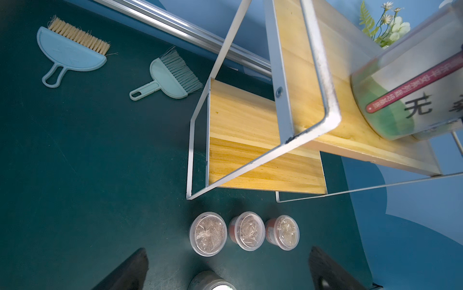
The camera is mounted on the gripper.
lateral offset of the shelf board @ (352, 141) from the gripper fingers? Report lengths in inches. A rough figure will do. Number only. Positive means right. 4
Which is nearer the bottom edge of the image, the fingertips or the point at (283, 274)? the point at (283, 274)
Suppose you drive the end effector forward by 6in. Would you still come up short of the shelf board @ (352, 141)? no
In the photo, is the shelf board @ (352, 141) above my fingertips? yes
